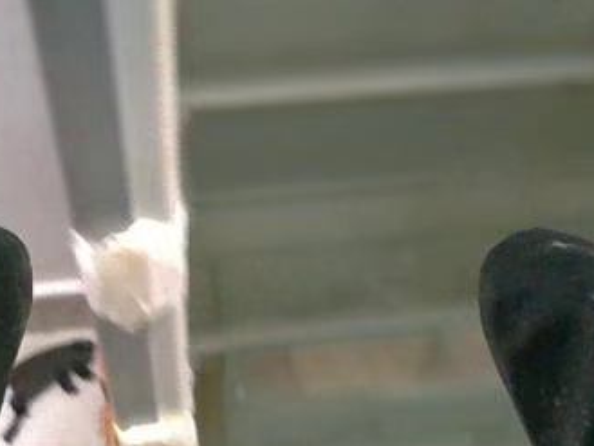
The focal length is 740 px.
[request] Which of these two is further from the camera: the point at (73,26), the point at (150,416)?
[reply] point at (150,416)
[request] Estimate depth: the point at (157,163). [cm]
[reply] 20.2
[request] What's the depth to the point at (576,297)? [cm]
[reply] 8.5
[request] When you look at this photo, can you tell me which of the two, the point at (145,419) or the point at (82,105), is positioned farther away from the camera that took it?
[reply] point at (145,419)
[request] what depth is the point at (60,65) at
[cm]
[reply] 16.7
[request] How far is the point at (150,416) away from the point at (60,65)? [cm]
[reply] 17.9
